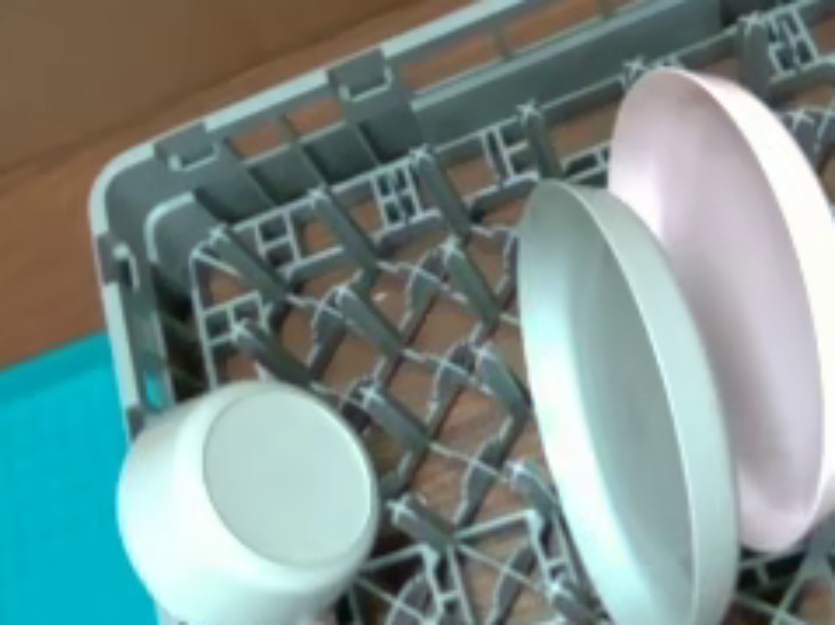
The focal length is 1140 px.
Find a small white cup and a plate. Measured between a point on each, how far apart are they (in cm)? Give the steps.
Small white cup: at (249, 476), depth ≈ 47.6 cm
Plate: at (630, 413), depth ≈ 44.9 cm
Offset in the image plane ≈ 15.6 cm
Depth offset = 47.6 - 44.9 = 2.7 cm
Distance = sqrt(offset in the image plane^2 + depth offset^2) = sqrt(15.6^2 + 2.7^2) = 15.8 cm
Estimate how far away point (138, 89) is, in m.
0.692
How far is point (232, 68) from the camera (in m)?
0.692
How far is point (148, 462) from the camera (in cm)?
48.2
